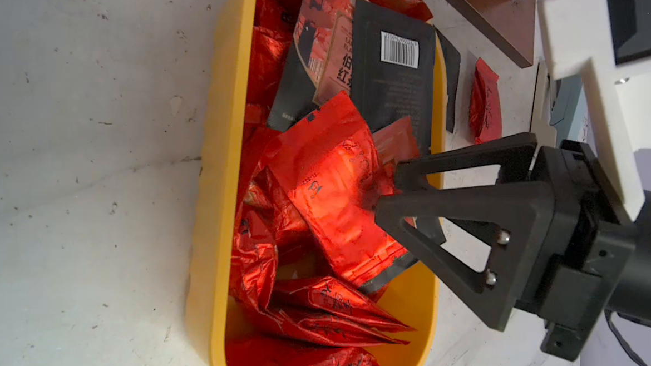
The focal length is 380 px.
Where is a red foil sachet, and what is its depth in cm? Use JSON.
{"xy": [329, 173], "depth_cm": 19.3}
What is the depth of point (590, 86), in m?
0.148
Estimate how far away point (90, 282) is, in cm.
18.2
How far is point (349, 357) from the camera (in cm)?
21.4
